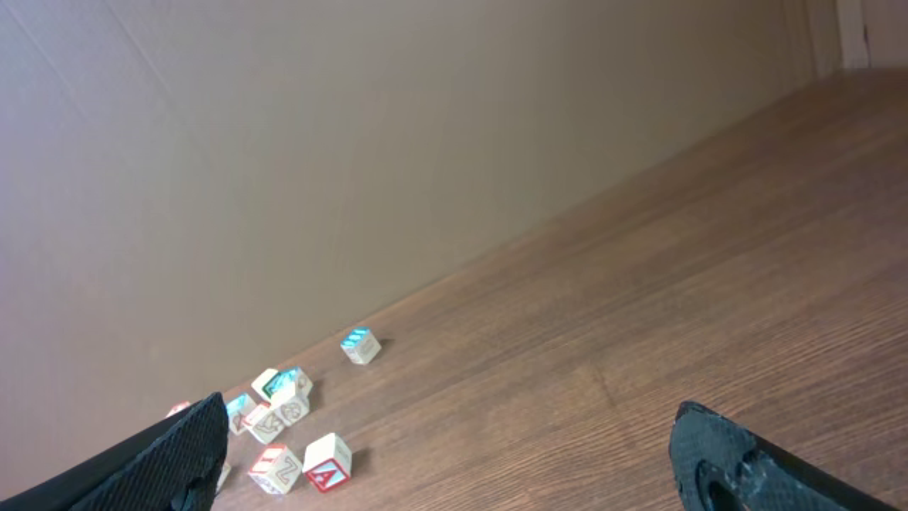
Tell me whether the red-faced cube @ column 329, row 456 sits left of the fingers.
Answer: Yes.
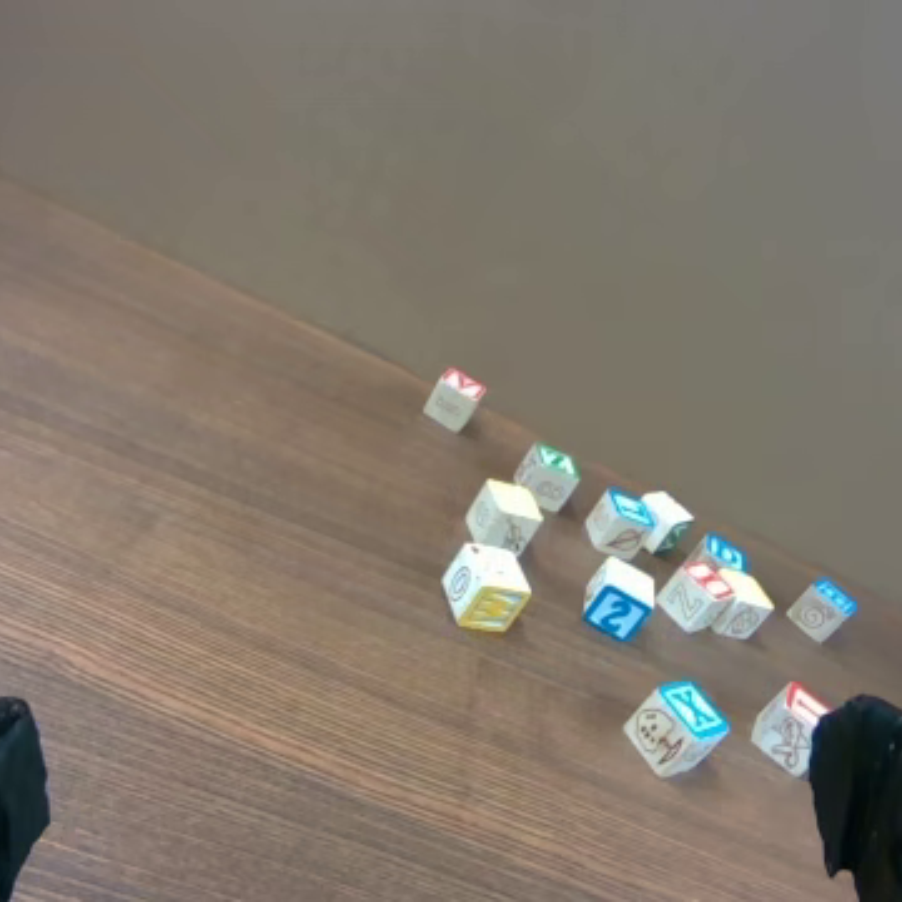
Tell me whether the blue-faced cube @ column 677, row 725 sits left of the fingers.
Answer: No.
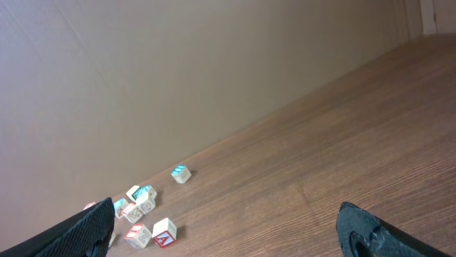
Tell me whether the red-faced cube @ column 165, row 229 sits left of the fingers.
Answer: Yes.
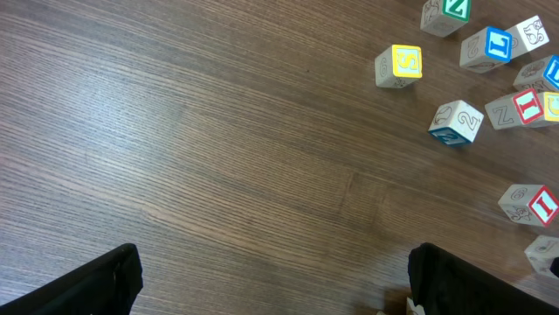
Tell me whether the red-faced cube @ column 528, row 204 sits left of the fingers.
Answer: No.
